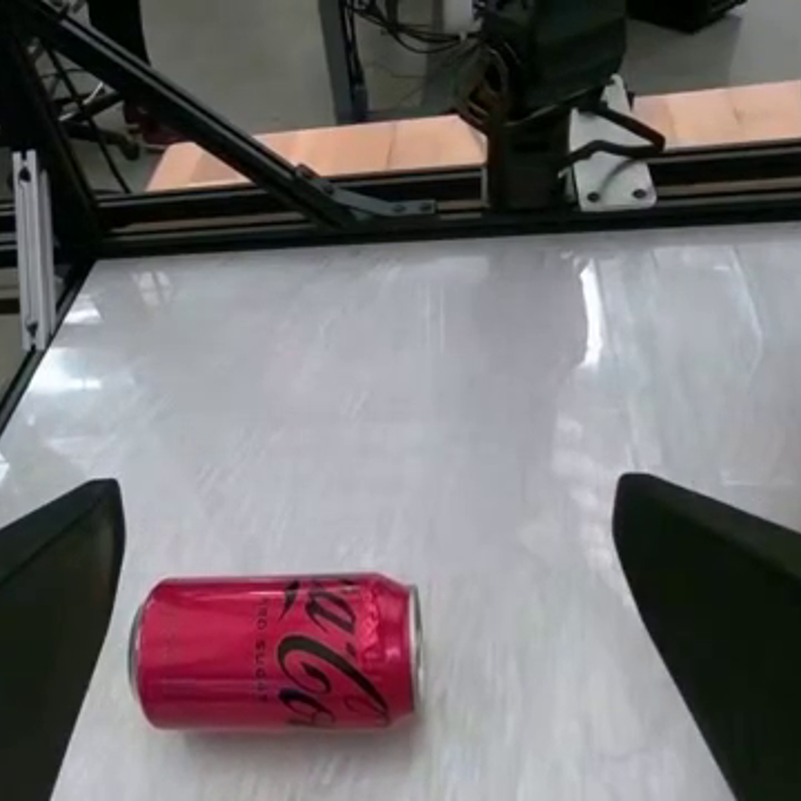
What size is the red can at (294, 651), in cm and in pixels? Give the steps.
True size ≈ 12.2 cm
Opposite edges: (132, 651), (419, 651)
Size in the image = 419 - 132 = 287 px
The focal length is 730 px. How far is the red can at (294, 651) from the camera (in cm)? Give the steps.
Depth = focal length * true size / size in the image = 730 * 12.2 / 287 = 31.0 cm
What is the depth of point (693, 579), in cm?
8.8
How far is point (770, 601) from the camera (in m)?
0.076
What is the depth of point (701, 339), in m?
0.435
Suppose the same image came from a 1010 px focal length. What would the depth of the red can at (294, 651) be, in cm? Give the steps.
Depth = focal length * true size / size in the image = 1010 * 12.2 / 287 = 42.9 cm
